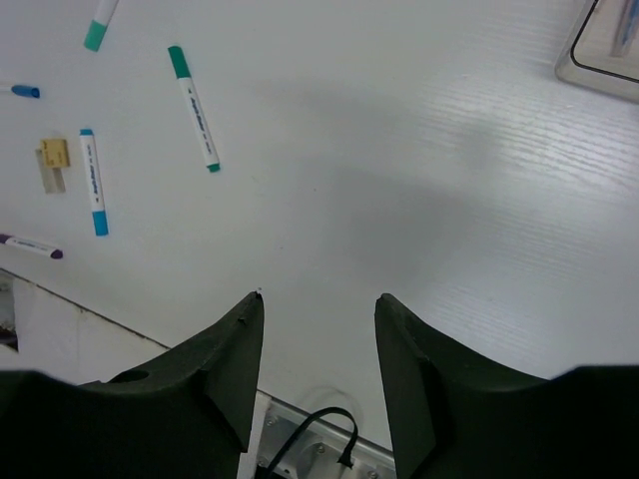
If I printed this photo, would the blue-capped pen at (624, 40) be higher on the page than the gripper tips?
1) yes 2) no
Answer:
1
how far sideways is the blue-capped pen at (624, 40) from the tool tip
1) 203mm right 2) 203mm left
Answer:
1
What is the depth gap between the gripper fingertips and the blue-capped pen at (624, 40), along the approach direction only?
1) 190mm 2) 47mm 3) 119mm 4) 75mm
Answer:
1
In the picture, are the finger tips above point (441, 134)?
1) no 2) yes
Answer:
1
